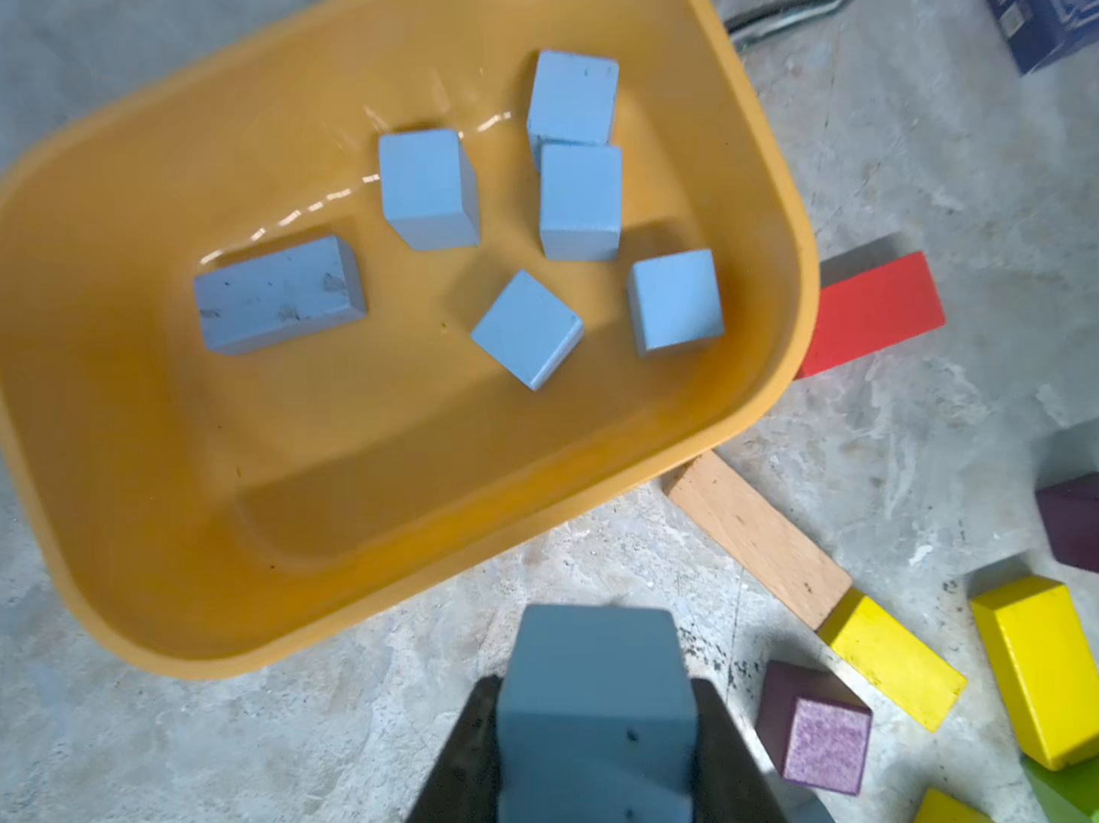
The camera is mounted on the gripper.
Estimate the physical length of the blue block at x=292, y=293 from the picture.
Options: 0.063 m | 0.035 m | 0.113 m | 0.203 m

0.063 m

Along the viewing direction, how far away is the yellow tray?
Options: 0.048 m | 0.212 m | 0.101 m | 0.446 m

0.212 m

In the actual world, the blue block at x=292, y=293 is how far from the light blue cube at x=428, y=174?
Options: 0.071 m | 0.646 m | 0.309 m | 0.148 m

0.071 m

